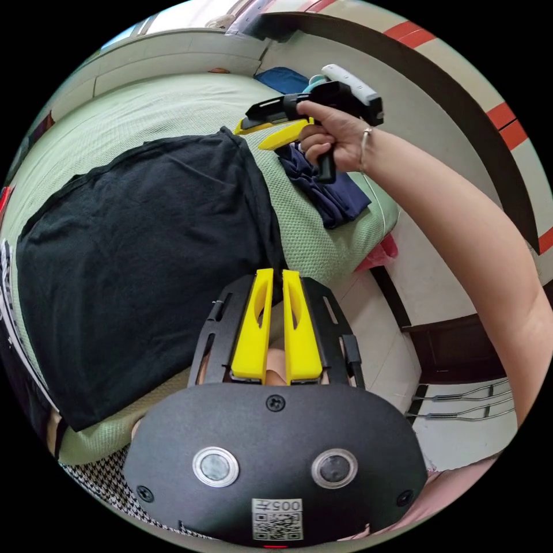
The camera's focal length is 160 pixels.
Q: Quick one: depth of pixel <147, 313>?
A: 17.6 centimetres
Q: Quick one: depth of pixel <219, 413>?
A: 4.3 centimetres
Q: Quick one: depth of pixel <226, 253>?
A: 24.7 centimetres
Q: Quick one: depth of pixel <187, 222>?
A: 23.1 centimetres
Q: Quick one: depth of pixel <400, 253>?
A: 109.4 centimetres
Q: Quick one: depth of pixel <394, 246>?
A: 105.3 centimetres
